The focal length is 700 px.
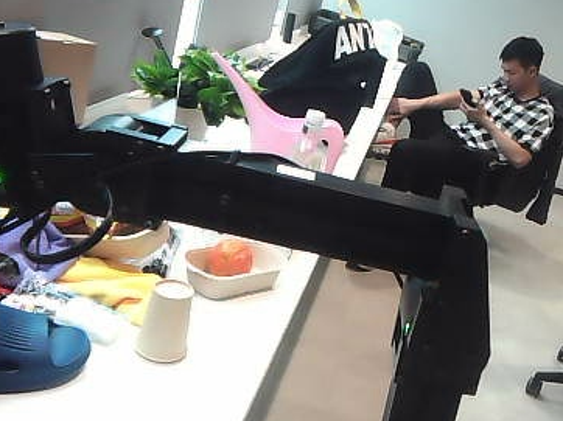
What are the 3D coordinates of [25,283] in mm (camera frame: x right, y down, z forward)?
(-361, 105, 1074)

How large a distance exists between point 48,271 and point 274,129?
0.653 metres

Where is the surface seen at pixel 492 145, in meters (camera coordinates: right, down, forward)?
(1.046, -0.328, 3.418)

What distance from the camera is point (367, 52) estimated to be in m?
2.121

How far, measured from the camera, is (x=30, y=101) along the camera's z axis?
1.498 feet

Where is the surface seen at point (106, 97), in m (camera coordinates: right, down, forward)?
(-0.460, -0.303, 1.976)

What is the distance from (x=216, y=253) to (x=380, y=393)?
4.396 ft

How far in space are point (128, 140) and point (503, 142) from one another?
3126 mm

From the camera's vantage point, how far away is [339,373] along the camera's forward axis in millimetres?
2440

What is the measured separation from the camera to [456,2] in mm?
4750

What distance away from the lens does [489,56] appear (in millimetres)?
4841

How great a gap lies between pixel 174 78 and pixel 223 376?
0.859 m

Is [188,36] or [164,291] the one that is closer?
[164,291]

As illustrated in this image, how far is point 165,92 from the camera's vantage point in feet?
5.526

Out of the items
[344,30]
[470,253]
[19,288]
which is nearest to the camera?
[470,253]

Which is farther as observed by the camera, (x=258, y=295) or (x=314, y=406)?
(x=314, y=406)

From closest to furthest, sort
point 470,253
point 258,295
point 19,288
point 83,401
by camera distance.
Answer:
1. point 470,253
2. point 83,401
3. point 19,288
4. point 258,295

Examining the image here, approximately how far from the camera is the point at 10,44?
1.468ft

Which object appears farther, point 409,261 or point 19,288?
point 19,288

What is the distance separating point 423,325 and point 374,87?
1912mm

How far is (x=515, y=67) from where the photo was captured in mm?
3354

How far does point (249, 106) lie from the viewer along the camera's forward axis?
1.630 metres

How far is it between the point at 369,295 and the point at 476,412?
2.619 ft
